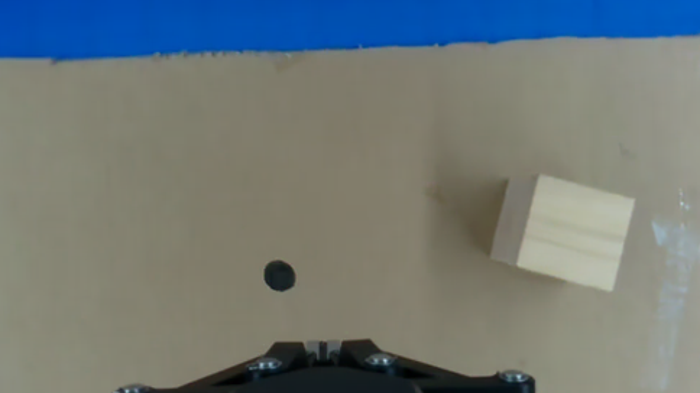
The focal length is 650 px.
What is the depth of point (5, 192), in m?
0.451
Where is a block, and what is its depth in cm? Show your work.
Pixel: (564, 220)
Endpoints: (501, 213), (623, 245)
Apparent span = √((623 − 501)² + (245 − 213)²) = 126 px
Physical span ≈ 7.7 cm
Depth = focal length × physical span ÷ apparent span = 650 × 7.7 ÷ 126 = 39.7 cm
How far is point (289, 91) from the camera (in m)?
0.459
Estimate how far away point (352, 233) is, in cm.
45.7
